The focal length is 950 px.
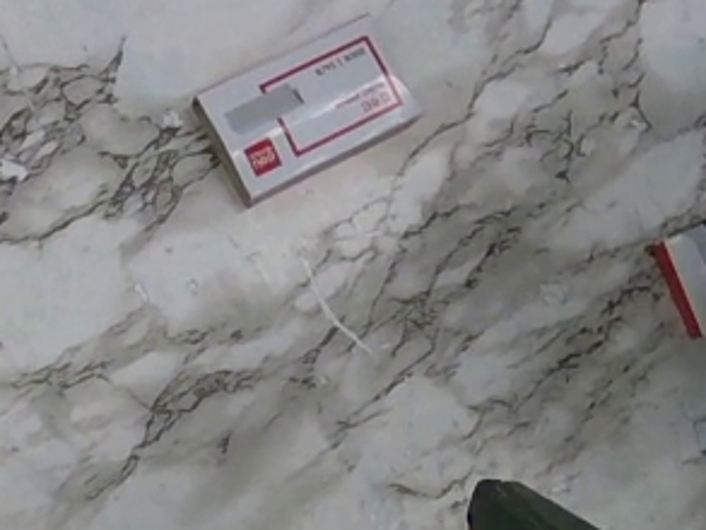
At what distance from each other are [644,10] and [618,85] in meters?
0.032

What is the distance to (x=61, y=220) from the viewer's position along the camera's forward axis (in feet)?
0.993

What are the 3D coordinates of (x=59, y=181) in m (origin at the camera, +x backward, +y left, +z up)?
(-0.305, 0.096, 0.027)

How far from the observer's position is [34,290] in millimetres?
296

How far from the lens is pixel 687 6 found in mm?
387

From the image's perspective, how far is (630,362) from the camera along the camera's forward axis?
0.355 m

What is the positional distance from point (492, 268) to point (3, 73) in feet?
0.587

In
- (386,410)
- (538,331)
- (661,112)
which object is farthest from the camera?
(661,112)

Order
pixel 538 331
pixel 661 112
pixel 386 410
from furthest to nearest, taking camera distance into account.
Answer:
1. pixel 661 112
2. pixel 538 331
3. pixel 386 410

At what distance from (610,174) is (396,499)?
0.473 feet

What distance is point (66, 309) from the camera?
0.298 meters

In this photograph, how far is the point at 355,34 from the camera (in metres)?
0.333

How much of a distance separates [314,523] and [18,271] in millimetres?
128

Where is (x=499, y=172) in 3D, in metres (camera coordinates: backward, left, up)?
(-0.352, -0.052, 0.032)

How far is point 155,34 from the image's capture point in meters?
0.323

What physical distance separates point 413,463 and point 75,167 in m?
0.151

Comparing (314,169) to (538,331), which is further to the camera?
(538,331)

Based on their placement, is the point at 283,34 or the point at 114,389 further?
the point at 283,34

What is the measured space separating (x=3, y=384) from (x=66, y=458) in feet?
0.102

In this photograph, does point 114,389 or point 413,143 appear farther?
point 413,143

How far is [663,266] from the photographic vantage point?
35.8 cm

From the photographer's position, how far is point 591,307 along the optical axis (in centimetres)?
35.4

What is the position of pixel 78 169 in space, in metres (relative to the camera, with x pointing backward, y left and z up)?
(-0.307, 0.090, 0.031)
